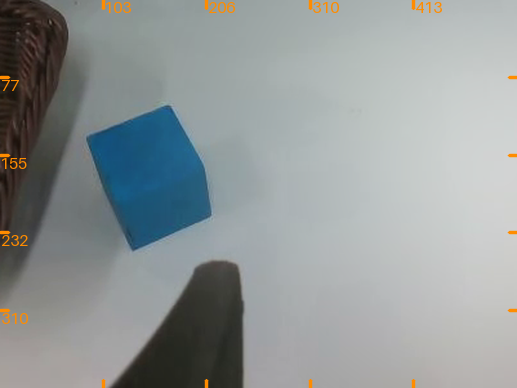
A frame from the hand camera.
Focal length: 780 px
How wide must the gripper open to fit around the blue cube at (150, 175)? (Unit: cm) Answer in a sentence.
The real-world width of the blue cube at (150, 175) is close to 5.2 centimetres.
